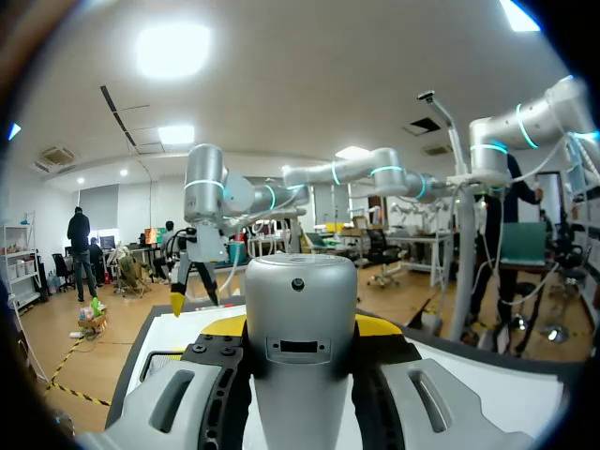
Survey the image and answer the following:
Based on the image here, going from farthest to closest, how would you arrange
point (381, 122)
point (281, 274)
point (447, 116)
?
point (381, 122) > point (447, 116) > point (281, 274)

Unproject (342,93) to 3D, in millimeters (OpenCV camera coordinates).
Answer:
(469, -1728, 1997)

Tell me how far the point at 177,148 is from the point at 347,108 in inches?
120.44

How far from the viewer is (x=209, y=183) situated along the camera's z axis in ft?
1.295

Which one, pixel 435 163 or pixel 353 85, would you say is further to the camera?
pixel 435 163

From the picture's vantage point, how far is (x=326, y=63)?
1.455 m

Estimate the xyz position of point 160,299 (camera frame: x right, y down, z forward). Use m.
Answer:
(-2.303, 1.077, 2.428)

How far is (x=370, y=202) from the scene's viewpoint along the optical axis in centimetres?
572.2

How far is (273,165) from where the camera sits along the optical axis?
4.615m

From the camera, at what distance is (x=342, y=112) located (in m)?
2.489

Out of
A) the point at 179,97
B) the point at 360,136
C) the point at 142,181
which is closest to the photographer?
the point at 179,97

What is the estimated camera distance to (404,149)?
146.75 inches

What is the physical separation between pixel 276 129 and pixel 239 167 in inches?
72.14

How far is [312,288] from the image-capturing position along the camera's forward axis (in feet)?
0.231

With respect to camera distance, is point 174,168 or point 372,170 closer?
point 372,170

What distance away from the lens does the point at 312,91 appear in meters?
1.978

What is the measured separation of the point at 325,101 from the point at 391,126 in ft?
4.284

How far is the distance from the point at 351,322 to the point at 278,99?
2.710 metres

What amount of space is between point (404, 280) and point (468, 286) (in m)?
2.430

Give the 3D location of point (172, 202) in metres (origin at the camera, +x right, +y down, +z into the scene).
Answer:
(-3.165, -0.698, 3.936)

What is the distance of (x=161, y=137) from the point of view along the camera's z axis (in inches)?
91.54

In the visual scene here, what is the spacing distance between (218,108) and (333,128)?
1868mm
